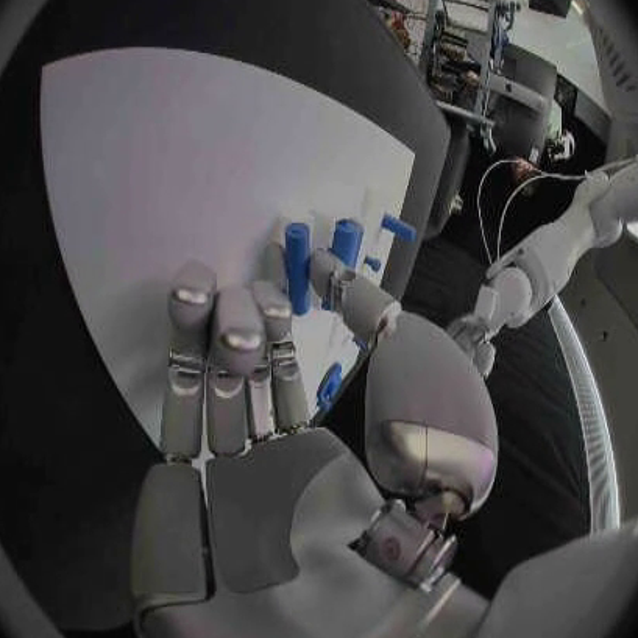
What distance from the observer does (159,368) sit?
95 mm

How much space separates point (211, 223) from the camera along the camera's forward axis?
0.089m

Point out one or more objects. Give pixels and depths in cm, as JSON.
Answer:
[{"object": "blue cylinder", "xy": [298, 264], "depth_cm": 12.6}]

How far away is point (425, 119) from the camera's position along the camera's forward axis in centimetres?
25.1

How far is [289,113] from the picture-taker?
92 millimetres

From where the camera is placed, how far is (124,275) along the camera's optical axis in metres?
0.063

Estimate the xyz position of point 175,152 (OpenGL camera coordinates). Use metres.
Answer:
(-0.057, 0.053, -0.061)

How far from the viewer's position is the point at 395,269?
0.458m

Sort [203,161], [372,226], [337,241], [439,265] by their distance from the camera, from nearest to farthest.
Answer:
1. [203,161]
2. [337,241]
3. [372,226]
4. [439,265]

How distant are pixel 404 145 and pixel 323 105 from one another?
18.3cm

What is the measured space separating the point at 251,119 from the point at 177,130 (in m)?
0.037

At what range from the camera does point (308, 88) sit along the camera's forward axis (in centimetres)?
9.3

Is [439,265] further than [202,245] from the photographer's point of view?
Yes

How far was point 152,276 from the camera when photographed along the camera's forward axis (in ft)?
0.245

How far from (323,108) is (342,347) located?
0.283 metres

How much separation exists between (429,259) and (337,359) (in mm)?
2005

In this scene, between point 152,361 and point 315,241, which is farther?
point 315,241

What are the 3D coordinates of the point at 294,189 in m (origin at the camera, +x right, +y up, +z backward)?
(-0.015, 0.065, -0.121)
